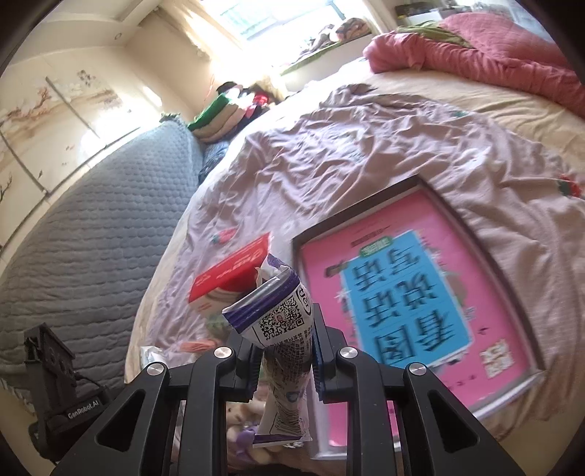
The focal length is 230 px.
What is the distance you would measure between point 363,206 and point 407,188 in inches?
2.92

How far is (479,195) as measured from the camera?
210 mm

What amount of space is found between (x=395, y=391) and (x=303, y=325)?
0.043 m

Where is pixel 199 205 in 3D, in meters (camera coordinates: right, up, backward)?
(-0.324, 0.166, -0.769)

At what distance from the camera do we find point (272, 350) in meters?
0.083

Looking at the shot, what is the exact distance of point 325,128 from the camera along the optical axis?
0.648m

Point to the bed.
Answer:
[366, 154]

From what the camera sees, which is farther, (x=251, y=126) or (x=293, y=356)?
(x=251, y=126)

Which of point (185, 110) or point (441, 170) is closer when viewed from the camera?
point (441, 170)

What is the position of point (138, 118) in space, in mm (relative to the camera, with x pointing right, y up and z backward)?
(-1296, 1142, -1381)

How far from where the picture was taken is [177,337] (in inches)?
17.29

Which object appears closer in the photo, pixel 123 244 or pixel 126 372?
pixel 126 372

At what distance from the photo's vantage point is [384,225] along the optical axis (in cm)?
29.7

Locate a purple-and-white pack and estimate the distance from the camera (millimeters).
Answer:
(282, 322), 78 millimeters

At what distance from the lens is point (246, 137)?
0.735 m

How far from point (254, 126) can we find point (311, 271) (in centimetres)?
143.0

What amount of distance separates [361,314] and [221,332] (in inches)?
8.07

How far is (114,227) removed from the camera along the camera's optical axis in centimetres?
73.0

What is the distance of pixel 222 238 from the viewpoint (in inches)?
23.17
